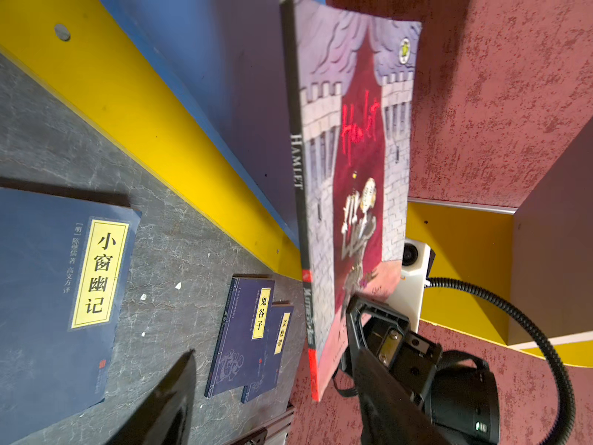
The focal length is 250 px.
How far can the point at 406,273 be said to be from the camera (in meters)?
0.252

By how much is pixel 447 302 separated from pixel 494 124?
1.289 feet

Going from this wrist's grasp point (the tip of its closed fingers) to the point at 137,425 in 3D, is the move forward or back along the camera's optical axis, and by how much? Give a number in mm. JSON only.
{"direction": "back", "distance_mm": 34}

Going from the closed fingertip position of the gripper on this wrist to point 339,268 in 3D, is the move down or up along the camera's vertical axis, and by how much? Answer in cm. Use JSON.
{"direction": "up", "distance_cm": 2.4}

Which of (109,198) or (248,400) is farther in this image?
(248,400)

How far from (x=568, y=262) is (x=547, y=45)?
34.8 cm

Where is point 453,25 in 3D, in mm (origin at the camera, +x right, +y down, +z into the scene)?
(254, -301, 429)

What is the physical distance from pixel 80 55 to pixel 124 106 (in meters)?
0.043

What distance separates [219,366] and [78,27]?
44.0 centimetres

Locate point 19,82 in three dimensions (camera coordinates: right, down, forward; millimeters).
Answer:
(-199, -94, 163)

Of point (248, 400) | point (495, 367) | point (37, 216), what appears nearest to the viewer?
point (37, 216)

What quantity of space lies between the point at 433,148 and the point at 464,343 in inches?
20.51

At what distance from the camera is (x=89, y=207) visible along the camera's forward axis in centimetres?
20.2

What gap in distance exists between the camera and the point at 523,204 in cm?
41.7

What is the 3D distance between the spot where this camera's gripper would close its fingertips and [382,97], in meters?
0.147

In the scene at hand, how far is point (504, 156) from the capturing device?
646 millimetres

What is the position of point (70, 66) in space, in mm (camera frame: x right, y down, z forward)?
(-175, -113, 179)

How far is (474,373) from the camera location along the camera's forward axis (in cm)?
25.5

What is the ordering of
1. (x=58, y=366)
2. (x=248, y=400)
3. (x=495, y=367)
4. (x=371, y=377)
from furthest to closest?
(x=495, y=367) > (x=248, y=400) > (x=58, y=366) > (x=371, y=377)

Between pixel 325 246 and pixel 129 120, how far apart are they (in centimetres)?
22.2

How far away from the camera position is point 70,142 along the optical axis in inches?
7.66

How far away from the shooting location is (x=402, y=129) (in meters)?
0.182

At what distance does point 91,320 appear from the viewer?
0.717 feet

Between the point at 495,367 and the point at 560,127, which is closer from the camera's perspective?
the point at 560,127

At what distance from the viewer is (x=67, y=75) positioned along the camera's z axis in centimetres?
17.9

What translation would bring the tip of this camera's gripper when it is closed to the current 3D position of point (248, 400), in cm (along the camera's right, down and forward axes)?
(-9.4, 29.6, 42.5)
